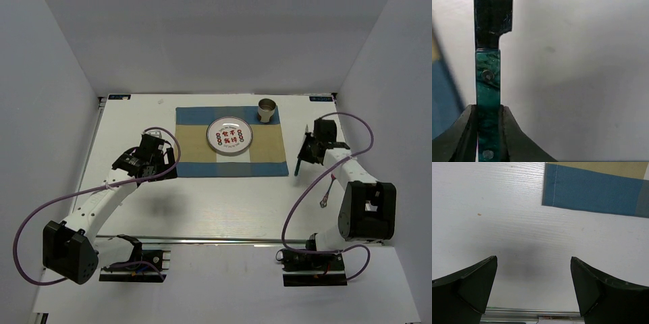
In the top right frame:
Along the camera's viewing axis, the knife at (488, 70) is 12.9 centimetres out.
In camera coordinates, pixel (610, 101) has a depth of 21.2 centimetres.
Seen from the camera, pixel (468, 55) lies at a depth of 20.8 centimetres.
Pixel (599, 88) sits 20.9 centimetres from the camera.
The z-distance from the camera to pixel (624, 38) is 19.9 centimetres.
